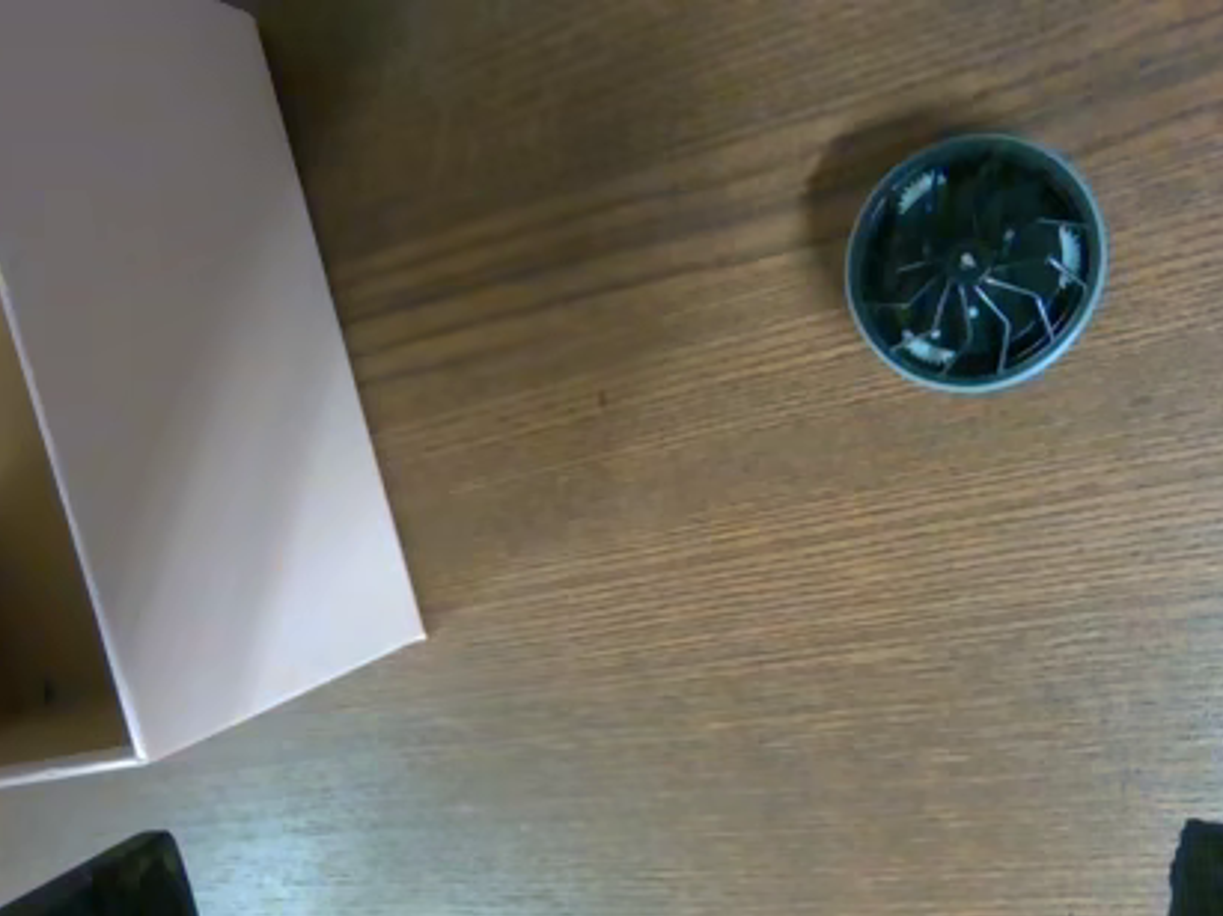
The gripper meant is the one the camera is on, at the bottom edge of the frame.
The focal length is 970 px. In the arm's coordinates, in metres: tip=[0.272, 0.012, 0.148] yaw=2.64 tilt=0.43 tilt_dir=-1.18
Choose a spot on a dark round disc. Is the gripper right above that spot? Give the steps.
Dark round disc: at (977, 260)
Where the gripper would land: (873, 575)
Error right in the image ≈ 0.021 m
Error up in the image ≈ 0.073 m
Image right, in the arm's axes = (cos(yaw), sin(yaw)) = (cos(2.64), sin(2.64)) = (-0.877, 0.481)
Image up, in the arm's axes = (-sin(yaw), cos(yaw)) = (-0.481, -0.877)
Move = error right * image right + error up * image up = 0.021 * (-0.877, 0.481) + 0.073 * (-0.481, -0.877) = (-0.054, -0.054) m
New position = tip + move = (0.272, 0.012) + (-0.054, -0.054) = (0.218, -0.042) m
Distance to move = sqrt((-0.054)^2 + (-0.054)^2) = 0.076 m
Lined up (within 0.02 m)? 0.076 >= 0.02, so no
